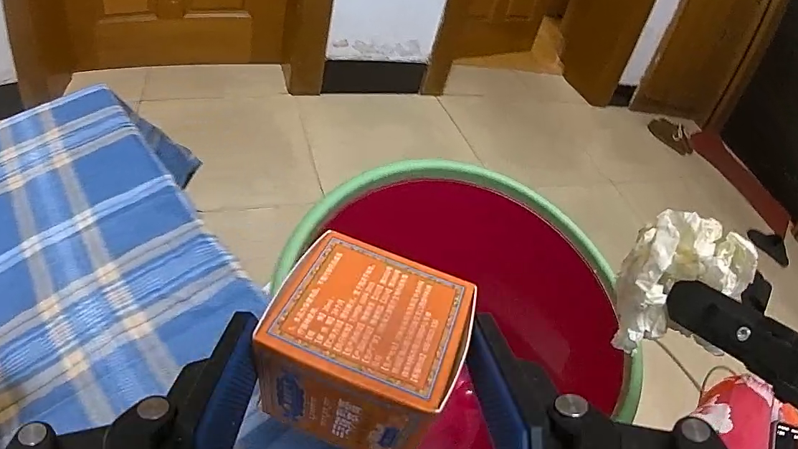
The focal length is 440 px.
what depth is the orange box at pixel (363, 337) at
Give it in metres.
0.100 m
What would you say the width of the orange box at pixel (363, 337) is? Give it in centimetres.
4.7 cm
